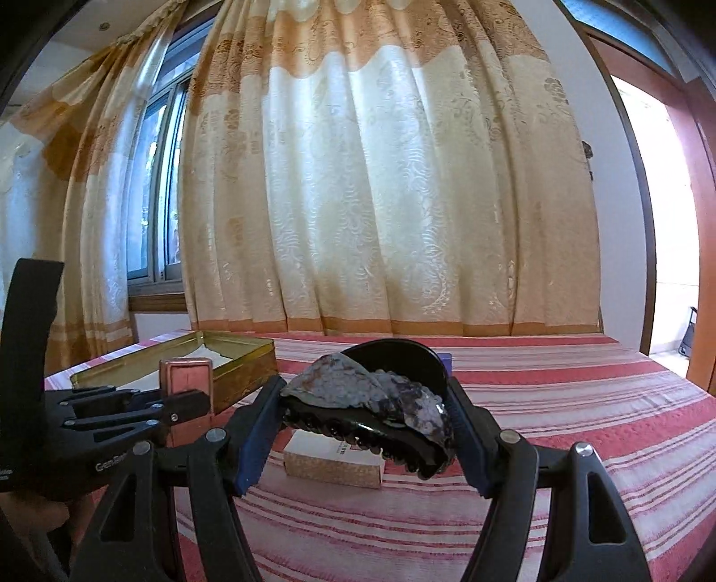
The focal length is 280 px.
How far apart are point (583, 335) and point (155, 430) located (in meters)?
0.720

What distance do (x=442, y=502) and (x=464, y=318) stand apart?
0.454m

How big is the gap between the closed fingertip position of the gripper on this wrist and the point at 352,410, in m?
0.034

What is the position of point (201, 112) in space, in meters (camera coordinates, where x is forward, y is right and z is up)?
(0.556, -0.475, 0.583)

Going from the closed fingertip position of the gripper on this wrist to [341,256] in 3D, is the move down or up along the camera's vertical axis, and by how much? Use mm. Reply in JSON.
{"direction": "up", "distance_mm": 147}

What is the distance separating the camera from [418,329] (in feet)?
1.922

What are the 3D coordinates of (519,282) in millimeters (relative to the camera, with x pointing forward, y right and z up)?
(504, 329, 53)

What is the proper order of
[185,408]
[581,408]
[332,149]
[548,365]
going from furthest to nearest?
[332,149] > [548,365] > [581,408] > [185,408]

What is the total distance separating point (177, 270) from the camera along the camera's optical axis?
2.919 feet

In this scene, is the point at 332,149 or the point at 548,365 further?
the point at 332,149

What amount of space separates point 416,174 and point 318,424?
52.3 centimetres

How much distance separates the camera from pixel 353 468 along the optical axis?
6.90 inches

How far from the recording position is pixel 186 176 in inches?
24.13

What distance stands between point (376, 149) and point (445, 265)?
0.290 m

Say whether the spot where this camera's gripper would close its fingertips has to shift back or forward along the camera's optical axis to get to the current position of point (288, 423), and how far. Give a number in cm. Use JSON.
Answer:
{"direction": "back", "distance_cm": 2.7}

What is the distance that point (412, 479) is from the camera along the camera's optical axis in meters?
0.183

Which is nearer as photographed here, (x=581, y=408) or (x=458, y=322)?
(x=581, y=408)

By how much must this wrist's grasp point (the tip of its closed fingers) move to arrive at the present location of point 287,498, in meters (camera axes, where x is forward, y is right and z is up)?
(0.033, -0.056, -0.104)

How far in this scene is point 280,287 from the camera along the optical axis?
0.631 meters

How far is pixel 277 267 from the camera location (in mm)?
612

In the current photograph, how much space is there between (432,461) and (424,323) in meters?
0.507

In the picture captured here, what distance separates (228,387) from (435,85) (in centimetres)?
72.3

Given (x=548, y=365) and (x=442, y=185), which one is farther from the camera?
(x=442, y=185)

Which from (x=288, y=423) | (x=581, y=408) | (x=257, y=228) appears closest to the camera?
(x=288, y=423)

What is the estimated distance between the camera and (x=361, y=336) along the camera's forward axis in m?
0.599

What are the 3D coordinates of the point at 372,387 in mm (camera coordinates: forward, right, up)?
(101, 4, -30)

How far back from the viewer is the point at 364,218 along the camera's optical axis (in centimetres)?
54.1
